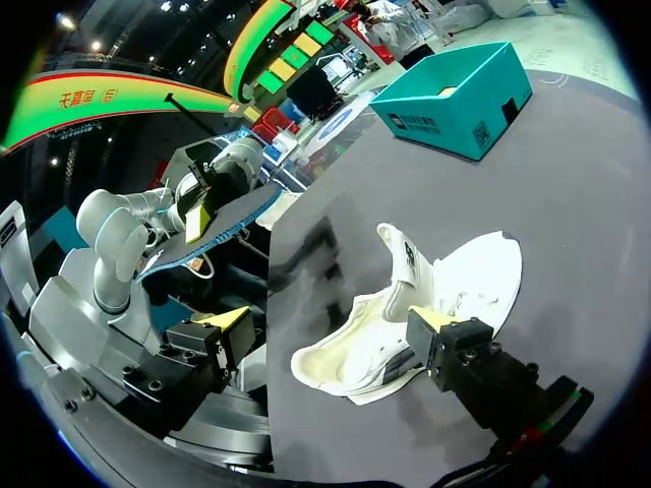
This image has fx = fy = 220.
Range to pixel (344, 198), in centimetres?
62.7
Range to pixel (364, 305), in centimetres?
20.5
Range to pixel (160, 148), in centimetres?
498.1
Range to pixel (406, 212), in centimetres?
39.9
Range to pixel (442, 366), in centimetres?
6.4
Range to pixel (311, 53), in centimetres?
519.3
